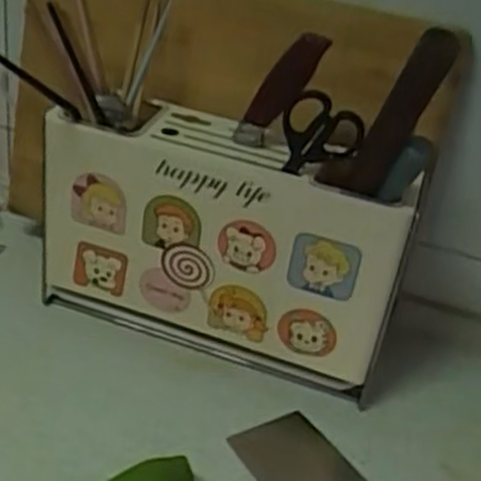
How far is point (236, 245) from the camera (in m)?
0.738
